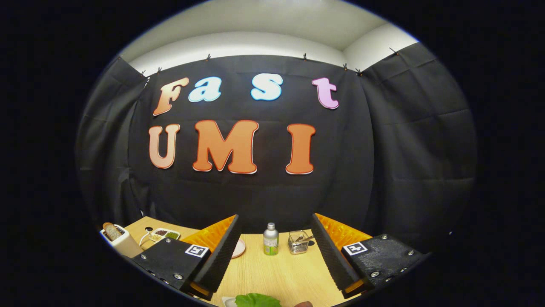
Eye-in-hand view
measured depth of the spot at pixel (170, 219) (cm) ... 68.0
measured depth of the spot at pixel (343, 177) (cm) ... 78.6
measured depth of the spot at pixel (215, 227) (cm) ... 10.5
